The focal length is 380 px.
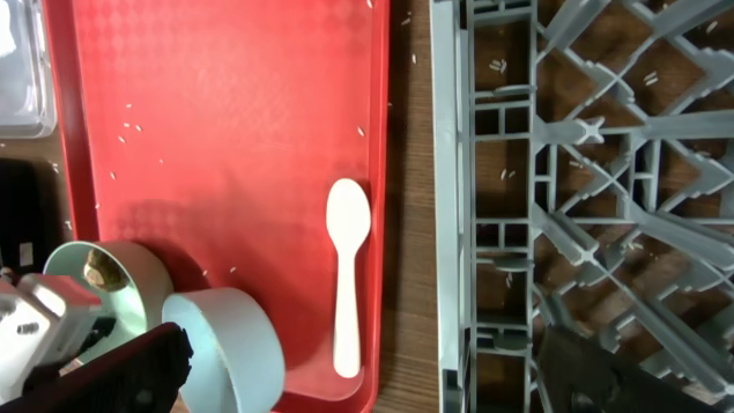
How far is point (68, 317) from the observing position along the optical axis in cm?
21.1

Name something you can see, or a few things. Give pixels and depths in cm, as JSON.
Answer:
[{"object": "rack", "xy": [551, 171], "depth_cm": 22.4}, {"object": "red tray", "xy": [228, 113], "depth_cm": 29.2}, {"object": "white spoon", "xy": [347, 286], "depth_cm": 27.9}]

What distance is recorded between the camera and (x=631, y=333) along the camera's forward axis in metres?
0.24

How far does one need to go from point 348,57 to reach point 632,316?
24.4 centimetres

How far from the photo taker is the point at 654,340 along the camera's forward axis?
0.772ft

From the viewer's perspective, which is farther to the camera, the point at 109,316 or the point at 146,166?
the point at 109,316

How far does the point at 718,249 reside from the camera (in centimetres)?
14.8

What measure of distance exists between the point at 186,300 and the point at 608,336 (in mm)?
289

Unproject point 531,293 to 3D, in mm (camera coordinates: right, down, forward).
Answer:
(105, 55, 240)

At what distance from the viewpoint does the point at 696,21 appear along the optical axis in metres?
0.17

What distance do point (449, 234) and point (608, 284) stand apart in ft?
0.48

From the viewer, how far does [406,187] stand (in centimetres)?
26.4

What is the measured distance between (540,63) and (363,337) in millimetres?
226

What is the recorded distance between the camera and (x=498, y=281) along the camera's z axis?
0.842 ft

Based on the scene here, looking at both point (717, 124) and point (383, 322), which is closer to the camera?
point (717, 124)

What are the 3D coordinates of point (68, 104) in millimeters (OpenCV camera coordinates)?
(-265, -91, 327)

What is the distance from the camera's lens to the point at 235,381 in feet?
0.81
